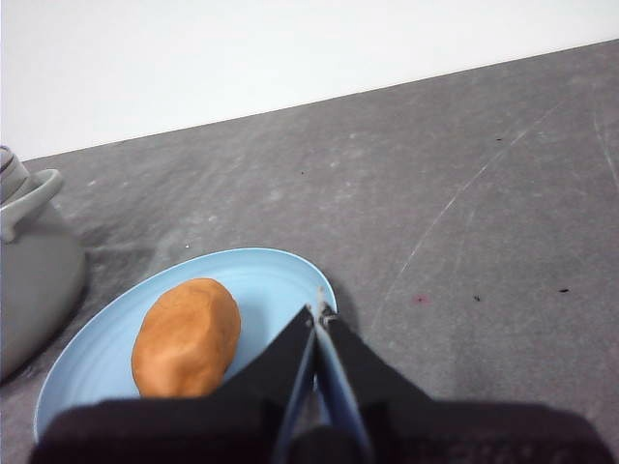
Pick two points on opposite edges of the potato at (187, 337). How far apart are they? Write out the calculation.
Physical size ≈ 6.2 cm
Opposite edges: (136, 337), (238, 337)
Apparent size = 238 − 136 = 102 px
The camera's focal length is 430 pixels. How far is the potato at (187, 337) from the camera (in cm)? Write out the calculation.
Depth = focal length × physical size ÷ apparent size = 430 × 6.2 ÷ 102 = 26.1 cm
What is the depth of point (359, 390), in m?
0.082
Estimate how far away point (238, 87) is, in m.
0.784
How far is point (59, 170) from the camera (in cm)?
79.9
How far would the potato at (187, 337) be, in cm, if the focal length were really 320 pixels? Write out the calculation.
Depth = focal length × physical size ÷ apparent size = 320 × 6.2 ÷ 102 = 19.5 cm
